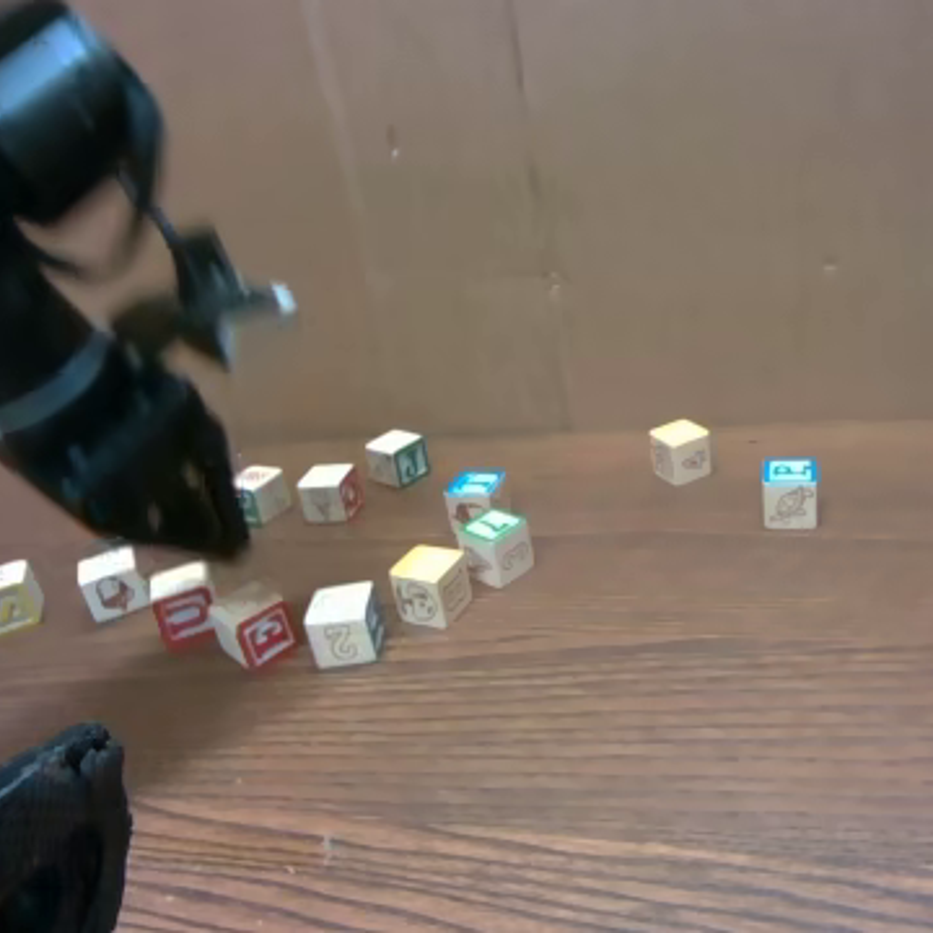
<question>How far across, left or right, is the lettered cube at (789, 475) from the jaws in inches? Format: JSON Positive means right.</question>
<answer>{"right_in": 4.9}</answer>
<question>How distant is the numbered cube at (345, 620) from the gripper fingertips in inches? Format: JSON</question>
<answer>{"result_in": 13.2}</answer>
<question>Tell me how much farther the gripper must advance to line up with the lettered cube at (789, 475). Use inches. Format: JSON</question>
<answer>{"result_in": 14.1}</answer>
